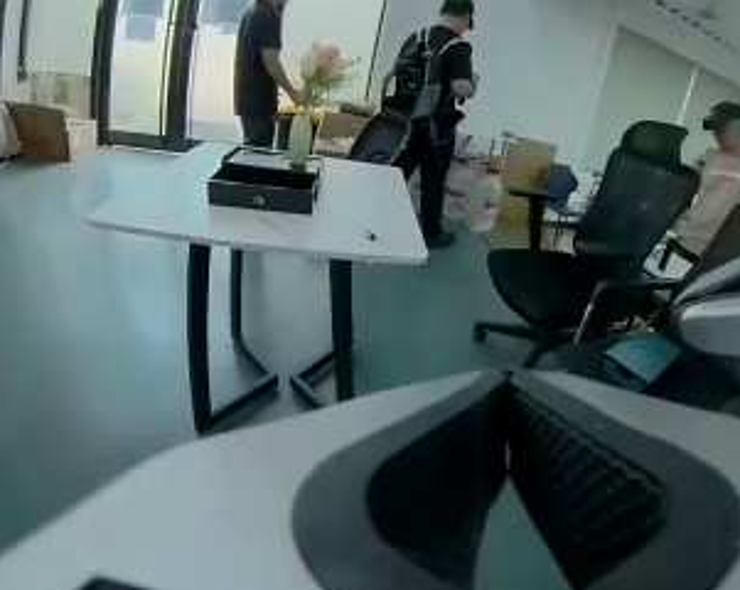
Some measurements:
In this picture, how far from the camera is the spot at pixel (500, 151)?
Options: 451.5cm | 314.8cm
314.8cm
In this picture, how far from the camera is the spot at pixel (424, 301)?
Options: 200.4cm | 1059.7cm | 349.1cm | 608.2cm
200.4cm
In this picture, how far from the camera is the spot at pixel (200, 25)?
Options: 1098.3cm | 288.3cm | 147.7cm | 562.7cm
288.3cm
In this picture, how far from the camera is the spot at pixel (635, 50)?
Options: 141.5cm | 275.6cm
275.6cm
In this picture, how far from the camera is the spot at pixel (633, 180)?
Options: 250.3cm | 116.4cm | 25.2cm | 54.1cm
116.4cm
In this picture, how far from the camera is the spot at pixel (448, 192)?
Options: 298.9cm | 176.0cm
298.9cm
